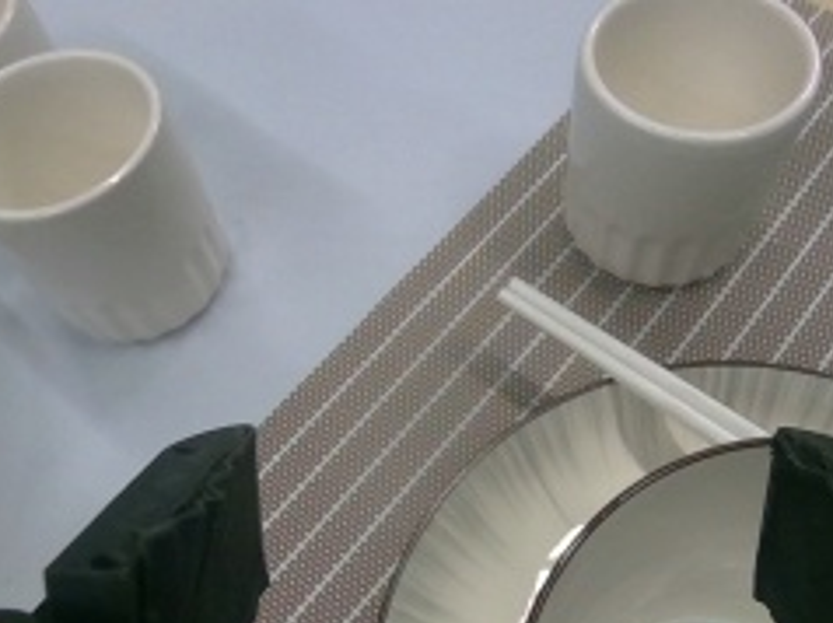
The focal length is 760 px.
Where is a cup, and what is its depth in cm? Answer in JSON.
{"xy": [701, 68], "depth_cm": 23.1}
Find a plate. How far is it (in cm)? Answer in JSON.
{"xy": [526, 498], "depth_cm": 20.7}
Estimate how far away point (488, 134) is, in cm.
28.7
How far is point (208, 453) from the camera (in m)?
0.089
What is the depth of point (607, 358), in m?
0.201
